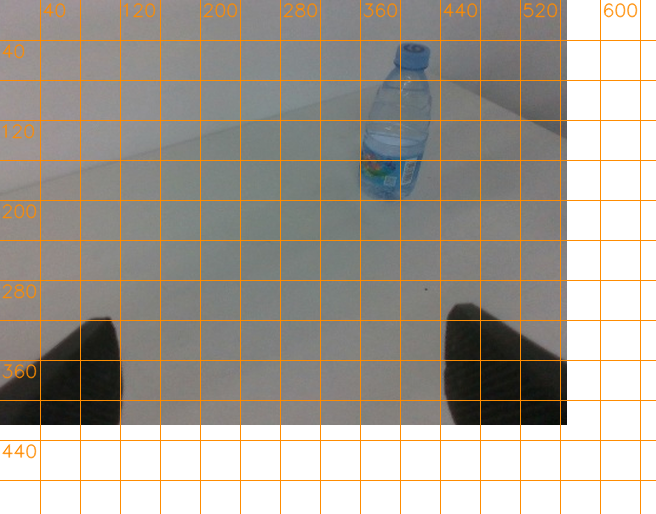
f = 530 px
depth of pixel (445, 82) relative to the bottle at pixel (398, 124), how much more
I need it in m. 0.370
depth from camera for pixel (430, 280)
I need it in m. 0.514
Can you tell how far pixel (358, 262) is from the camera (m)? 0.531
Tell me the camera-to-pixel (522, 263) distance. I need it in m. 0.538
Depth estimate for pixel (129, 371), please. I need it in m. 0.418
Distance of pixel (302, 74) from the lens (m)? 0.730
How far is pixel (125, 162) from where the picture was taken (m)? 0.666
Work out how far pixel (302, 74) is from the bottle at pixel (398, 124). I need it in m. 0.237
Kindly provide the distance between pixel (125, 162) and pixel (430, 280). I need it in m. 0.391
